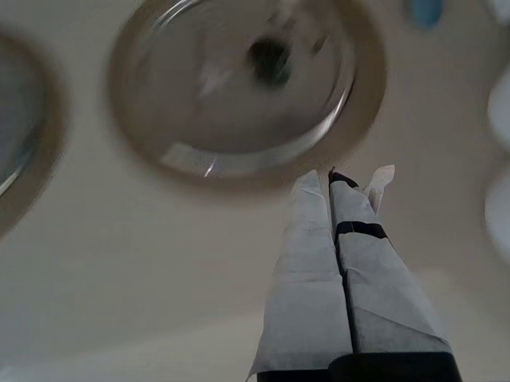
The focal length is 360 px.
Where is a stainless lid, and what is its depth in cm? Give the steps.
Position in the image: (232, 76)
Edge pixels: (110, 88), (350, 88)
Apparent size = 350 - 110 = 240 px
Actual size ~ 26.3 cm
Depth = focal length * actual size / apparent size = 360 * 26.3 / 240 = 39.5 cm
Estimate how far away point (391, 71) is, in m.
0.386
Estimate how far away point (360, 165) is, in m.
0.353
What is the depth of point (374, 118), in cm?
36.7
